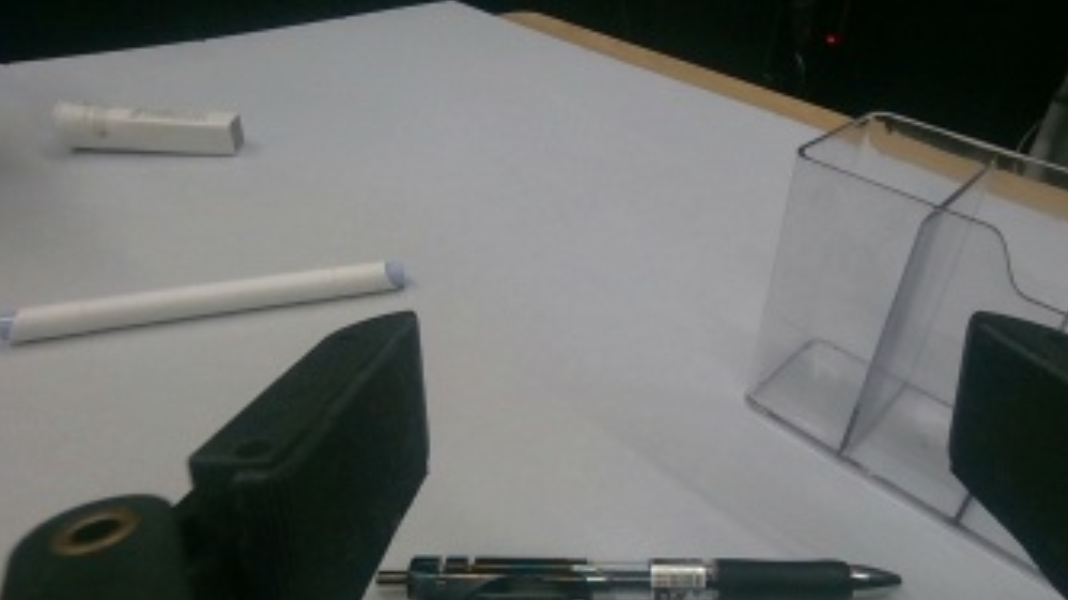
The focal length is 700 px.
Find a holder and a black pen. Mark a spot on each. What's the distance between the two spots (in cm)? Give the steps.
Holder: pixel (909, 325), depth: about 20.5 cm
Black pen: pixel (643, 582), depth: about 19.2 cm
Gap in the image plane: about 10.6 cm
Depth gap = 20.5 - 19.2 = 1.3 cm
Distance = sqrt(gap in the image plane^2 + depth gap^2) = sqrt(10.6^2 + 1.3^2) = 10.7 cm
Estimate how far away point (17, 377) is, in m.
0.248
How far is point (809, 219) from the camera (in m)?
0.213
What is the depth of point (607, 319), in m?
0.303
